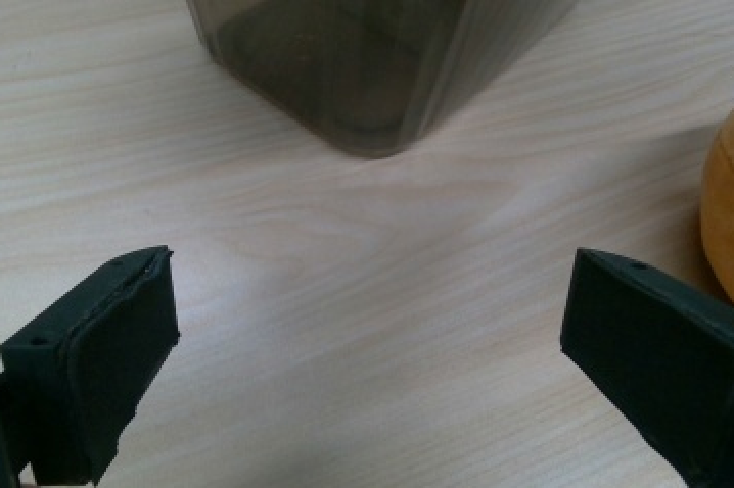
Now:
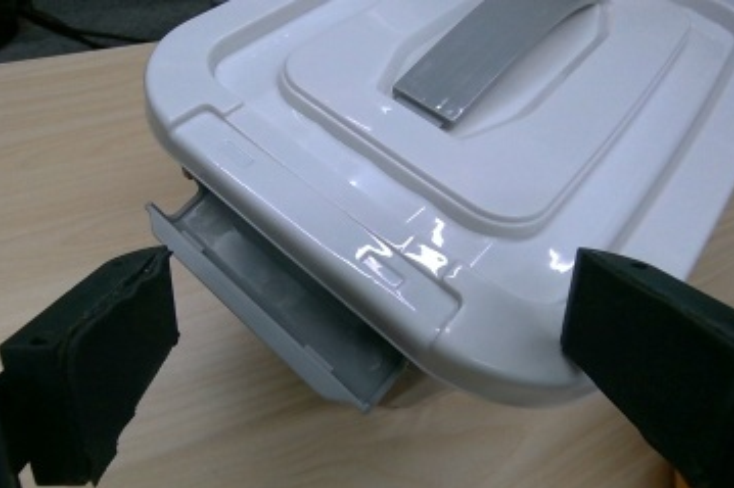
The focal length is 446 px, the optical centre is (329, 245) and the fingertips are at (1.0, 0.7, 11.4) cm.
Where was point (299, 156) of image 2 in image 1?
out of view
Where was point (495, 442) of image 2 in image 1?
[481, 195]
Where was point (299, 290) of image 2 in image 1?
out of view
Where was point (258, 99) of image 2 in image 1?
out of view
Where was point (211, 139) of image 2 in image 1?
out of view
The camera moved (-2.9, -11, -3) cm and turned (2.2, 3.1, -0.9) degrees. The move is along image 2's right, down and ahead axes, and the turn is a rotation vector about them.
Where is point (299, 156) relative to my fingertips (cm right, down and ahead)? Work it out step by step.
Same point in image 1: out of view, so can't triangulate
Depth ≈ 12.8 cm
Right of the camera = (x − centre x) × depth ÷ focal length = (299 − 329) × 12.8 ÷ 446 = -0.9 cm
Down from the camera = (y − centre y) × depth ÷ focal length = (156 − 245) × 12.8 ÷ 446 = -2.6 cm
Offset = (right, down, depth) − fingertips = (-0.9, -2.6, 12.8) − (1.0, 0.7, 11.4) = (-1.9, -3.3, 1.4) cm
Between the fingers? no
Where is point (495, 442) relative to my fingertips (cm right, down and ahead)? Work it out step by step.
Same point in image 1: (481, 195)
Lens distortion: small
With the camera's turn undone = (481, 195) rotated by (-2.2, -3.1, 0.9) degrees = (455, 215)
Shift in y = 215 − 442 = -227 px
Pixels from centre = 215 − 245 = -30 px
Depth = (focal length × move down − pixels from centre × move ahead) ÷ shift = (446 × (-11) − (-30) × (-3)) ÷ (-227) = (-4906 − 90) ÷ (-227) = -4996 ÷ (-227) = 22.0 cm
Right of the camera = (x − centre x) × depth ÷ focal length = (495 − 329) × 22.0 ÷ 446 = 8.2 cm
Down from the camera = (y − centre y) × depth ÷ focal length = (442 − 245) × 22.0 ÷ 446 = 9.7 cm
Offset = (right, down, depth) − fingertips = (8.2, 9.7, 22.0) − (1.0, 0.7, 11.4) = (7.2, 9.0, 10.6) cm
Between the fingers? no
